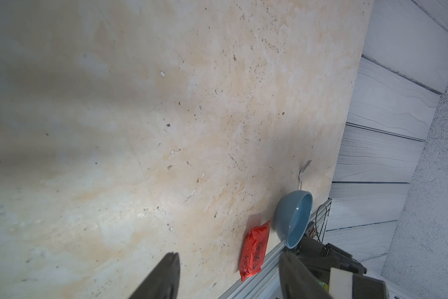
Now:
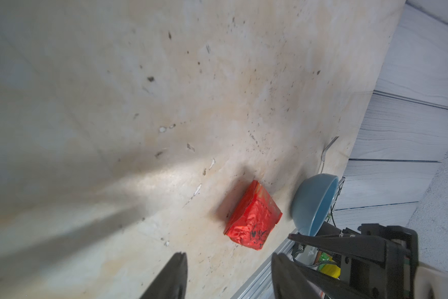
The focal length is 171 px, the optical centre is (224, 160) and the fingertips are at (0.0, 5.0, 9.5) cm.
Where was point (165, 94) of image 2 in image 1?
[175, 132]
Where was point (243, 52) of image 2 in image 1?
[222, 106]
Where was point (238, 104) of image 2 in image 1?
[220, 137]
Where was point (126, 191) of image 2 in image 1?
[150, 187]
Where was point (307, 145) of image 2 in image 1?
[282, 166]
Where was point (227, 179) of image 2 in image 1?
[214, 187]
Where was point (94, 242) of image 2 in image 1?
[129, 217]
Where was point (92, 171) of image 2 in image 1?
[134, 174]
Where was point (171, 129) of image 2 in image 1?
[177, 152]
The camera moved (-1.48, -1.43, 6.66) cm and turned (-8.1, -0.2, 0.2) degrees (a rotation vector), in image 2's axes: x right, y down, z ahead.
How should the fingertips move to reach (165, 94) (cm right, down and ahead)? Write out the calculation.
Match in image 1: (175, 132)
Lens distortion: small
Corrected for the turn = (175, 132) rotated by (8.1, 0.2, -0.2) degrees = (174, 107)
Shift in y = 107 − 94 = 13 px
Pixels from centre = 107 − 160 = -53 px
Depth = (focal length × move down − pixels from centre × move ahead) ÷ shift = (171 × (-1.43) − (-53) × 6.66) ÷ 13 = (-244.53 − (-352.98)) ÷ 13 = 108.45 ÷ 13 = 8.3 cm
Right of the camera ≈ -2.9 cm
Down from the camera ≈ -3.0 cm
Offset = (right, down, depth) − fingertips = (-2.9, -3.0, 8.3) − (0.0, 5.0, 9.5) = (-2.9, -8.0, -1.2) cm
Between the fingers? no
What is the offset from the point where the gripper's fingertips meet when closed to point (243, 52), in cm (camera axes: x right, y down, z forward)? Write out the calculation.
Match in image 1: (222, 106)
Lens distortion: small
Corrected for the turn = (222, 106) rotated by (8.1, 0.2, -0.2) degrees = (222, 78)
Shift in y = 78 − 52 = 26 px
Pixels from centre = 78 − 160 = -82 px
Depth = (focal length × move down − pixels from centre × move ahead) ÷ shift = (171 × (-1.43) − (-82) × 6.66) ÷ 26 = (-244.53 − (-546.12)) ÷ 26 = 301.59 ÷ 26 = 11.6 cm
Right of the camera ≈ 1.3 cm
Down from the camera ≈ -6.9 cm
Offset = (right, down, depth) − fingertips = (1.3, -6.9, 11.6) − (0.0, 5.0, 9.5) = (1.3, -11.9, 2.1) cm
Between the fingers? no
